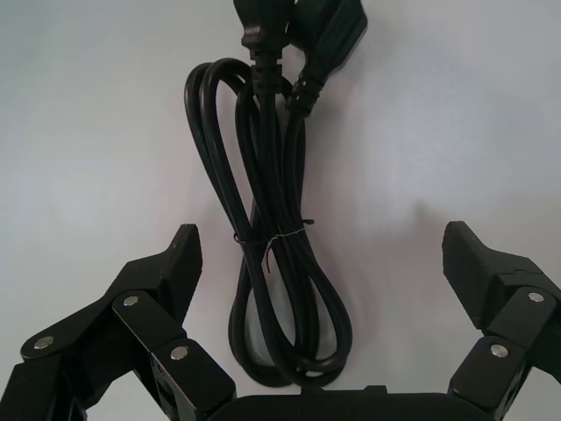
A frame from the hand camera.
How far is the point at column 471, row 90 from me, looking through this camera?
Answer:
17.6 cm from the camera.
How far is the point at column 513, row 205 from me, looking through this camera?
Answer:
18.0 cm from the camera.
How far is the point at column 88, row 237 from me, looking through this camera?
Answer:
19.6 cm from the camera.
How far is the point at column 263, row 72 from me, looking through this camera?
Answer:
14.9 cm from the camera.
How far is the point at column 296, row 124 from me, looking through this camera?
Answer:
16.2 cm from the camera.
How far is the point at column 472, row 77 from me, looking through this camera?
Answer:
17.5 cm from the camera.
